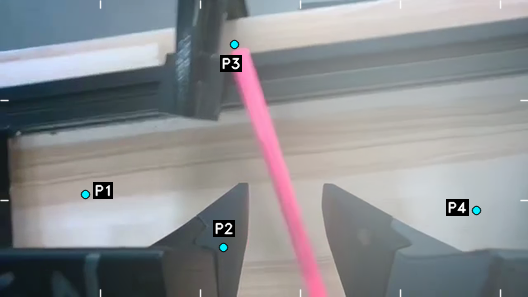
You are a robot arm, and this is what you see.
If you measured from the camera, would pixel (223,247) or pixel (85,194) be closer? pixel (223,247)
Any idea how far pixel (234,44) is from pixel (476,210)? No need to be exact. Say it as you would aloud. fourteen centimetres
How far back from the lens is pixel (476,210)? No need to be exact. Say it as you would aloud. twelve centimetres
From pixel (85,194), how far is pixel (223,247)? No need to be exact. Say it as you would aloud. eleven centimetres
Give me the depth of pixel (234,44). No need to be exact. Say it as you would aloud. thirteen centimetres
